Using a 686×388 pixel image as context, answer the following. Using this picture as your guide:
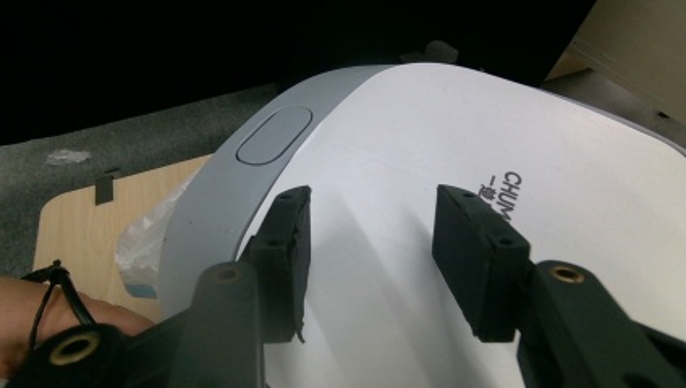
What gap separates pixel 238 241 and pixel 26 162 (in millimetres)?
1734

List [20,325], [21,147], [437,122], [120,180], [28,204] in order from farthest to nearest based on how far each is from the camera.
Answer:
[21,147]
[28,204]
[120,180]
[20,325]
[437,122]

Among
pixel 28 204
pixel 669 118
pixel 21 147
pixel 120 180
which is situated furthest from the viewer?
pixel 669 118

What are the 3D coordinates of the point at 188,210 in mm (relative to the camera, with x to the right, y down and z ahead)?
(-57, 6, 130)

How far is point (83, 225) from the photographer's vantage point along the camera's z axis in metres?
0.416

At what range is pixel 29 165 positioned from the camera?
1.352m

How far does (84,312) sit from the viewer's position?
0.736 ft

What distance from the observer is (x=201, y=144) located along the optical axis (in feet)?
4.703

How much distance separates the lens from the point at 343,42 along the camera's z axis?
149.6cm

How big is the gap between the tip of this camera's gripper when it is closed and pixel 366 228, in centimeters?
2.3

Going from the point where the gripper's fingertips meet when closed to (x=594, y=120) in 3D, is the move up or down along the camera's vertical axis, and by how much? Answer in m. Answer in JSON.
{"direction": "up", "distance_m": 0.040}

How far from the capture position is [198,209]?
0.130 metres

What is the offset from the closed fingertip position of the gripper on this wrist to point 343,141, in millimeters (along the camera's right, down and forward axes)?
(-8, -29, 41)

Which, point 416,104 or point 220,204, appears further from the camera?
point 416,104

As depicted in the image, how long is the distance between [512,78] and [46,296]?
1.527m

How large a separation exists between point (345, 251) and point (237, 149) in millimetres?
67

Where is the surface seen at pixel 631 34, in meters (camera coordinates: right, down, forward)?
(1.146, -0.630, 1.384)

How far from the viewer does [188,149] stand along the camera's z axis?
1.416 metres

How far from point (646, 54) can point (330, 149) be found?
1.768m

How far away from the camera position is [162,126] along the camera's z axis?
1493 mm

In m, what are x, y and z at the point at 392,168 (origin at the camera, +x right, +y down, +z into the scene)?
(0.021, -0.010, 0.150)

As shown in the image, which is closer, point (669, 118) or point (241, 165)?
point (241, 165)

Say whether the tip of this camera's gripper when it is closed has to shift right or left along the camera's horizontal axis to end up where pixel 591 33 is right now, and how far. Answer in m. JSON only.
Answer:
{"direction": "right", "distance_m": 1.082}

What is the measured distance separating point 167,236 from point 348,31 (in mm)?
1504

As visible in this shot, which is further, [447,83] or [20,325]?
[20,325]

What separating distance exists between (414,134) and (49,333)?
28.0cm

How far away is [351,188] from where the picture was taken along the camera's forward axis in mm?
144
